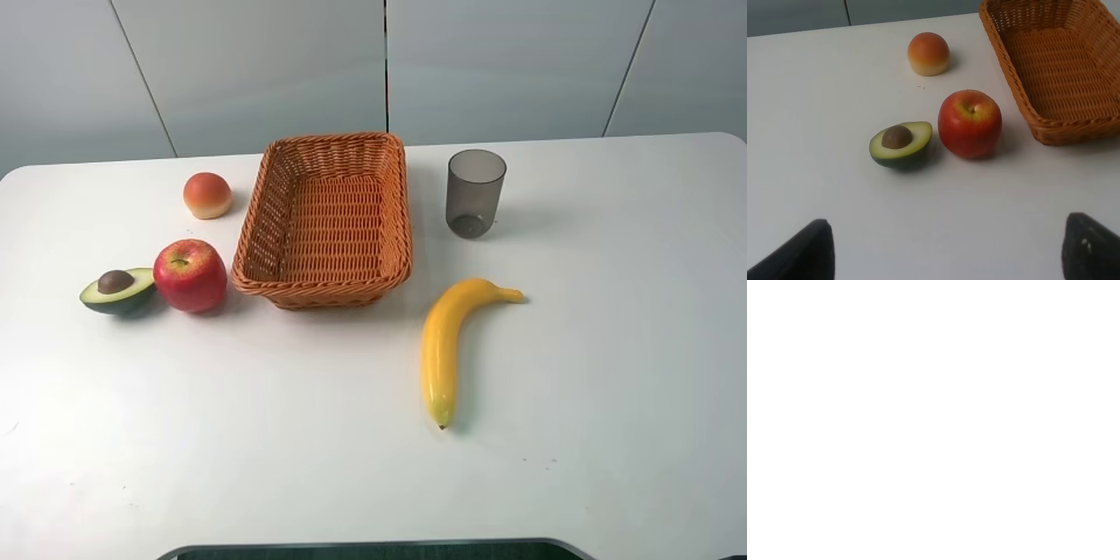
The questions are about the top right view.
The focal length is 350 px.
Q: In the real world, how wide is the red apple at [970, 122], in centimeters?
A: About 7.9 centimeters
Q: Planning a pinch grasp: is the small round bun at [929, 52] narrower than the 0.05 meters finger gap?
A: Nope
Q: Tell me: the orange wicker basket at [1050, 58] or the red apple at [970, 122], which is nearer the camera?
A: The red apple
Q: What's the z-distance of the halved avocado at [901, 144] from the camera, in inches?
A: About 17.2 inches
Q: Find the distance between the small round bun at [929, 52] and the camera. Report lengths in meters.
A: About 0.543 meters
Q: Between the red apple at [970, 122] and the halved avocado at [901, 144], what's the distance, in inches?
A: About 3.5 inches
